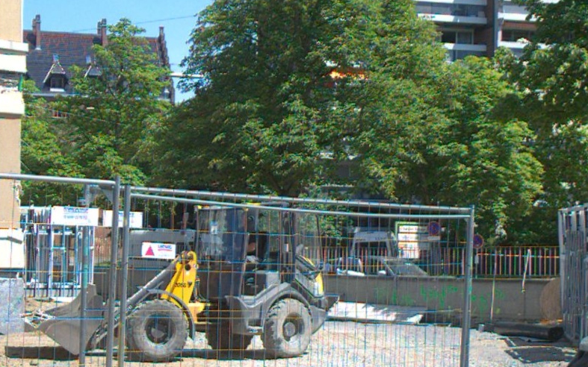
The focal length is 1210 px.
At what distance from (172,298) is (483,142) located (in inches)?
1474

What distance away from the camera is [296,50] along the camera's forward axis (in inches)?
1529

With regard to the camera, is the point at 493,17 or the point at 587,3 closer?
the point at 587,3

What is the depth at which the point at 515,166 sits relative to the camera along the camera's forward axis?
183 feet

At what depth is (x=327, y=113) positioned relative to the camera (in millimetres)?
38872

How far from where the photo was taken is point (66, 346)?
59.5ft

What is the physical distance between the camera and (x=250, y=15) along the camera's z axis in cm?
4011

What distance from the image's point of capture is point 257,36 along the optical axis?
4275 cm

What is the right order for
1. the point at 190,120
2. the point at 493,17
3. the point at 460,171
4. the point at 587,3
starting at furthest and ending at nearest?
the point at 493,17 → the point at 460,171 → the point at 190,120 → the point at 587,3

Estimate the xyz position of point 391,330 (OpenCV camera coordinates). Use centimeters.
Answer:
(216, 310, 2682)

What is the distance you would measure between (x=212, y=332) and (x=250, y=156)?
808 inches

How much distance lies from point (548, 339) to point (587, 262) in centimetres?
282

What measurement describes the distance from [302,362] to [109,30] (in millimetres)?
31318

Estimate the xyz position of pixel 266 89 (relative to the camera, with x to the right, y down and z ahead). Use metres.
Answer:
(-0.97, -3.09, 41.90)

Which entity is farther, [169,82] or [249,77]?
[169,82]

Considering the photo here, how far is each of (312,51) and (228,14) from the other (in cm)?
497

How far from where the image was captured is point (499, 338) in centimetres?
2368

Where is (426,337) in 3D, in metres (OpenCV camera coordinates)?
(2.73, 3.04, 25.04)

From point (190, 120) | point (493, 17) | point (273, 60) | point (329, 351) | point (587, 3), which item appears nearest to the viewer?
point (329, 351)

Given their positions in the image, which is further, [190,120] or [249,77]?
[190,120]

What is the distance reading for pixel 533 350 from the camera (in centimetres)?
2087

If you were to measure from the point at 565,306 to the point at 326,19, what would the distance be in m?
20.3

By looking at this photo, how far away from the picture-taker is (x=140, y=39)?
48.5 meters
